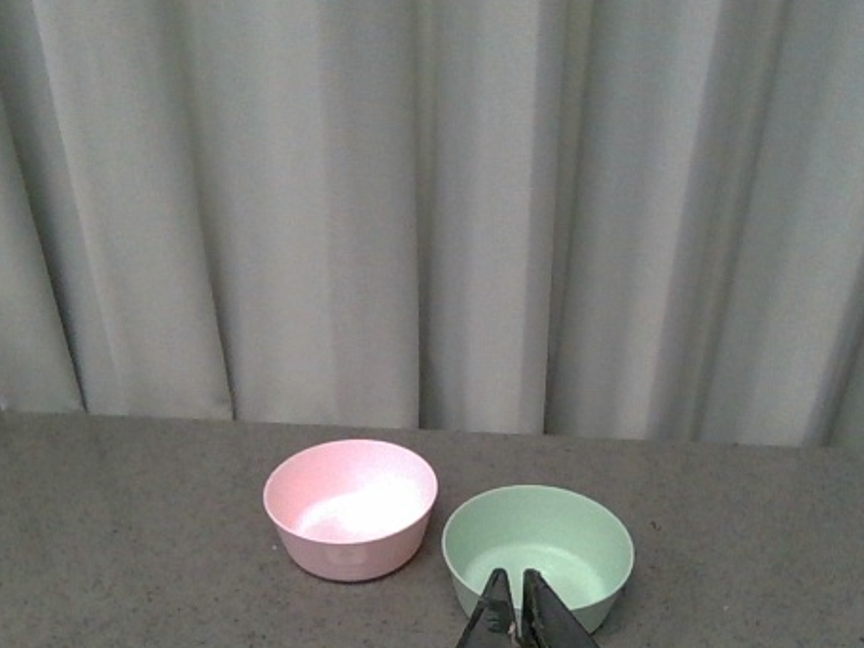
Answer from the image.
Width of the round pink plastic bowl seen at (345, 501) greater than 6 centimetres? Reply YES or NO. YES
